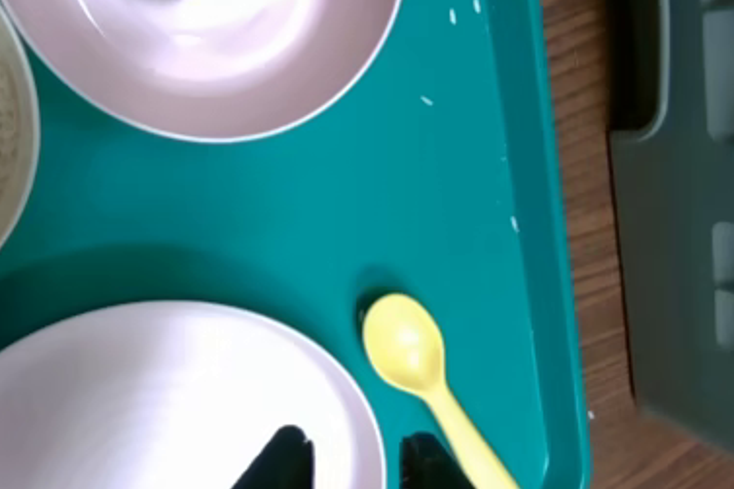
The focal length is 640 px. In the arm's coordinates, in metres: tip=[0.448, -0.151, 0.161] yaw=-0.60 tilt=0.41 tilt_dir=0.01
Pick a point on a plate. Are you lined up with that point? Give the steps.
Plate: pixel (73, 462)
Where the gripper would land: (213, 231)
Offset right in the picture ≈ -0.058 m
Offset up in the picture ≈ -0.087 m
Picture right, in the arm's axes = (cos(yaw), sin(yaw)) = (cos(-0.60), sin(-0.60)) = (0.825, -0.565)
Picture up, in the arm's axes = (-sin(yaw), cos(yaw)) = (0.565, 0.825)
Move = offset right × picture right + offset up × picture up = -0.058 × (0.825, -0.565) + (-0.087) × (0.565, 0.825) = (-0.097, -0.039) m
Goal = tip + move = (0.448, -0.151) + (-0.097, -0.039) = (0.351, -0.190) m
Distance to move = √((-0.097)² + (-0.039)²) = 0.105 m
Lined up (within 0.02 m)? 0.105 ≥ 0.02, so no
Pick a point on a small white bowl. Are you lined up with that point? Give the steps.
Small white bowl: pixel (215, 63)
Where the gripper would land: (213, 231)
Offset right in the picture ≈ 0.002 m
Offset up in the picture ≈ 0.063 m
Picture right, in the arm's axes = (cos(yaw), sin(yaw)) = (cos(-0.60), sin(-0.60)) = (0.825, -0.565)
Picture up, in the arm's axes = (-sin(yaw), cos(yaw)) = (0.565, 0.825)
Move = offset right × picture right + offset up × picture up = 0.002 × (0.825, -0.565) + 0.063 × (0.565, 0.825) = (0.037, 0.051) m
Goal = tip + move = (0.448, -0.151) + (0.037, 0.051) = (0.485, -0.100) m
Distance to move = √(0.037² + 0.051²) = 0.063 m
Lined up (within 0.02 m)? 0.063 ≥ 0.02, so no
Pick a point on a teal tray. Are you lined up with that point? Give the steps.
Teal tray: pixel (398, 199)
Where the gripper would land: (213, 231)
Offset right in the picture ≈ 0.076 m
Offset up in the picture ≈ 0.010 m
Picture right, in the arm's axes = (cos(yaw), sin(yaw)) = (cos(-0.60), sin(-0.60)) = (0.825, -0.565)
Picture up, in the arm's axes = (-sin(yaw), cos(yaw)) = (0.565, 0.825)
Move = offset right × picture right + offset up × picture up = 0.076 × (0.825, -0.565) + 0.010 × (0.565, 0.825) = (0.068, -0.035) m
Goal = tip + move = (0.448, -0.151) + (0.068, -0.035) = (0.516, -0.186) m
Distance to move = √(0.068² + (-0.035)²) = 0.076 m
Lined up (within 0.02 m)? 0.076 ≥ 0.02, so no
